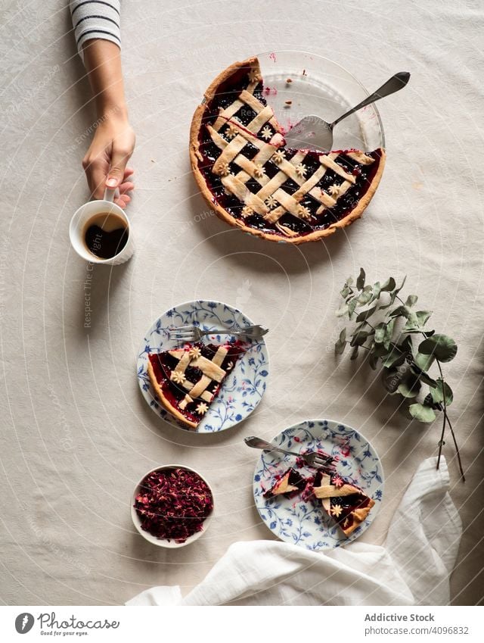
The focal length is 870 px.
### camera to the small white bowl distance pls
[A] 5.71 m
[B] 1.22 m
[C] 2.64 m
B

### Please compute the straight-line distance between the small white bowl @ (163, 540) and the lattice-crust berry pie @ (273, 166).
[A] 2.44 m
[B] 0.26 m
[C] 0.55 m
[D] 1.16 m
C

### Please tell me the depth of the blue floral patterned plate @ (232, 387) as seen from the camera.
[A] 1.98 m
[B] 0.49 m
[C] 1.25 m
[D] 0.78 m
C

